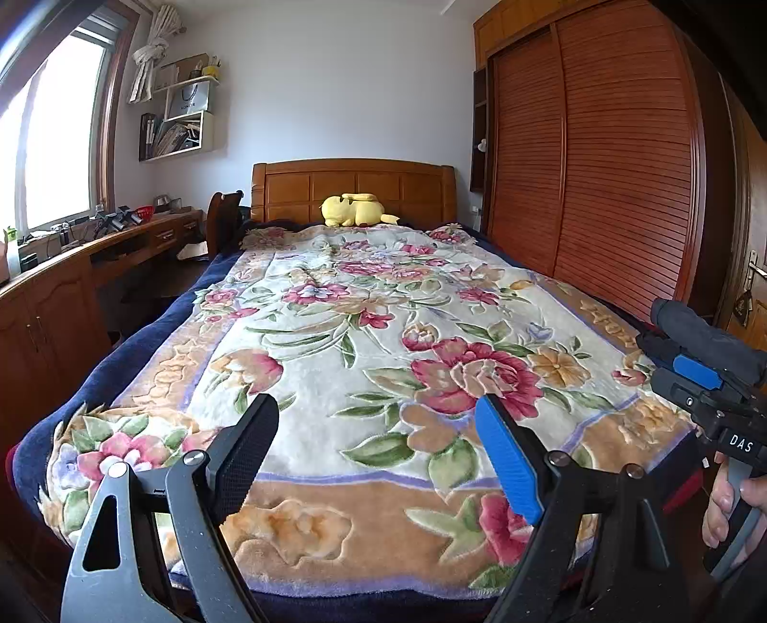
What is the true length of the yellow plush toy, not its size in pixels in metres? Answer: 0.38m
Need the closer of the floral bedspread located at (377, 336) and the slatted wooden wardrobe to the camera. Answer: the floral bedspread
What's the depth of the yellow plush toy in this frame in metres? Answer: 1.68m
